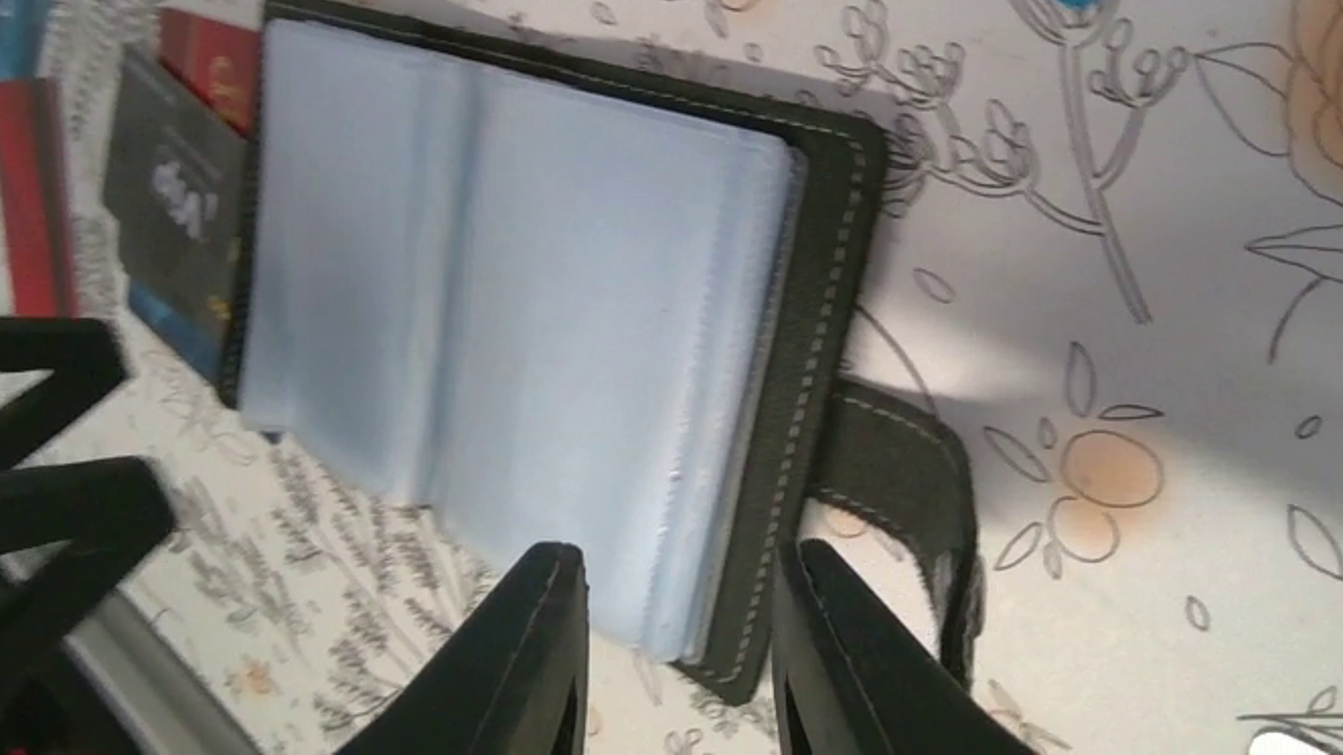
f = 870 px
Estimate the card holder at column 584, row 280's real width, not how big it looks in the image.
10 cm.
Which is closer to where the photo was taken from, the propped-up red card at column 23, row 106 or the card holder at column 584, row 280?
The card holder.
